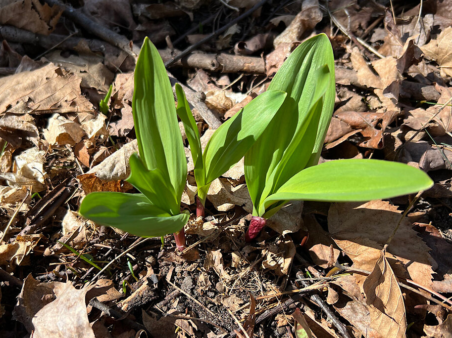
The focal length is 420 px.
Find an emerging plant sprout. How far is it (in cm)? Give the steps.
Position in the image: (151, 161)
Opposite edges: (141, 235), (152, 44)
Apparent size = sqrt((152 - 141)^2 + (235 - 44)^2) = 191 px
Real size: about 12.2 cm
Distance = focal length * real size / apparent size = 420 * 12.2 / 191 = 26.8 cm
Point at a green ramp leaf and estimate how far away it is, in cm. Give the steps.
Position in the image: (157, 121)
Opposite edges: (144, 39), (175, 207)
Apparent size = sqrt((175 - 144)^2 + (207 - 39)^2) = 171 px
Real size: about 11.2 cm
Distance = focal length * real size / apparent size = 420 * 11.2 / 171 = 27.5 cm
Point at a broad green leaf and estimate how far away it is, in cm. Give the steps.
Position in the image: (294, 118)
Opposite edges: (255, 213), (326, 37)
Apparent size = sqrt((326 - 255)^2 + (213 - 37)^2) = 190 px
Real size: about 13.1 cm
Distance = focal length * real size / apparent size = 420 * 13.1 / 190 = 29.0 cm
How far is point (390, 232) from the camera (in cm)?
32.9
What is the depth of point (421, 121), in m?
0.396
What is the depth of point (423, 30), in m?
0.483
